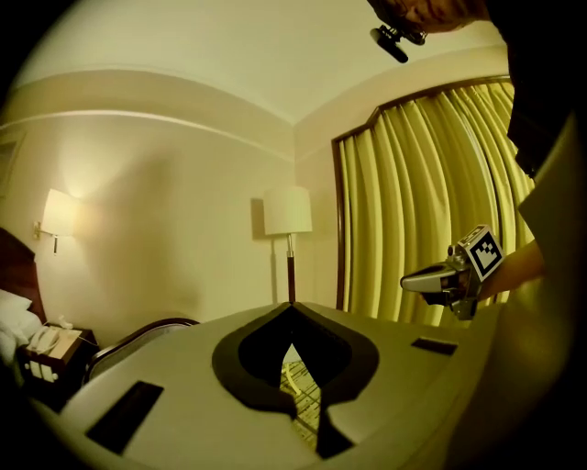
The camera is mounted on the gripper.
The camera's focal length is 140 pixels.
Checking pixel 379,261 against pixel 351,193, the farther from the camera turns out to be pixel 351,193.
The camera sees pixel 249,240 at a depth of 114.6 cm.
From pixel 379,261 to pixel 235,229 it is 117.4 cm.
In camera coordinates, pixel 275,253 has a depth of 130.7 cm.
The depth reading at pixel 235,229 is 106.9 cm.
